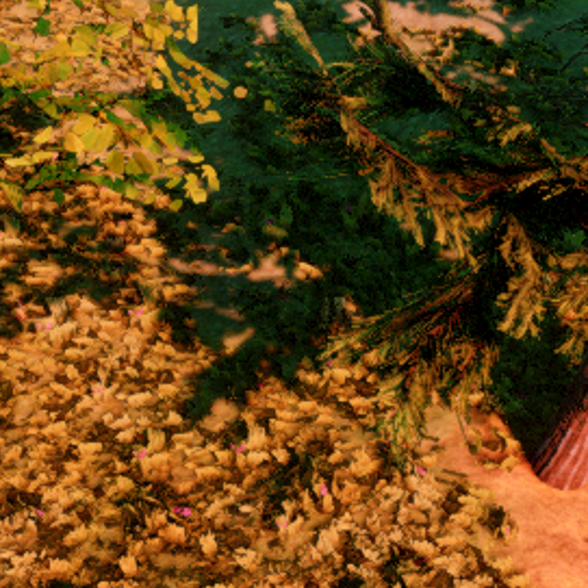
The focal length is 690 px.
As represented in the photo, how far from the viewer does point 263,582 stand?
22.0 feet

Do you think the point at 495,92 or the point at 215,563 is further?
the point at 495,92

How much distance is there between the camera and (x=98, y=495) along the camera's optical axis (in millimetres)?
7958

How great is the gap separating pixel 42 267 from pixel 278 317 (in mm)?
3642

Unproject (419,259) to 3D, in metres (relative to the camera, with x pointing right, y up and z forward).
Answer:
(2.04, 0.51, 11.02)

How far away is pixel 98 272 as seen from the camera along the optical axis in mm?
11030

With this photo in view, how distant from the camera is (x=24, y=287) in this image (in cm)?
1079

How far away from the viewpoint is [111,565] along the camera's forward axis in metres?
7.05

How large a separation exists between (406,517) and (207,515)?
213 centimetres

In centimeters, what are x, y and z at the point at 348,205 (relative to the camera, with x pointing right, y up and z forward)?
(95, 138, 1164)

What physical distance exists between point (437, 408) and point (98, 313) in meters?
5.12

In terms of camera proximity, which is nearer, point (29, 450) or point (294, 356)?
point (29, 450)

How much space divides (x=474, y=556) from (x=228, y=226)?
6.58 m

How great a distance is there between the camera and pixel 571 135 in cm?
1281

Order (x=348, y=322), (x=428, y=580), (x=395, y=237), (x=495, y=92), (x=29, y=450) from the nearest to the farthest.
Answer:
(x=428, y=580)
(x=29, y=450)
(x=348, y=322)
(x=395, y=237)
(x=495, y=92)

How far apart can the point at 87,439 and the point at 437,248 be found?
5.73 m

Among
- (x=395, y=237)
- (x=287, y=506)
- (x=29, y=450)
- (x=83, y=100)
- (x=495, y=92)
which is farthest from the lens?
(x=495, y=92)

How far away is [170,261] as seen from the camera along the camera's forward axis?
1151 centimetres

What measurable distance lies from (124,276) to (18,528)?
4.46m

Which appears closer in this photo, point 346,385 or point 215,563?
point 215,563

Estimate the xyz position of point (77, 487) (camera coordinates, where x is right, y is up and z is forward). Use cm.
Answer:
(-241, -224, 814)

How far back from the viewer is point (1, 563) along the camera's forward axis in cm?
736

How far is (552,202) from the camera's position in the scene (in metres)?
4.47
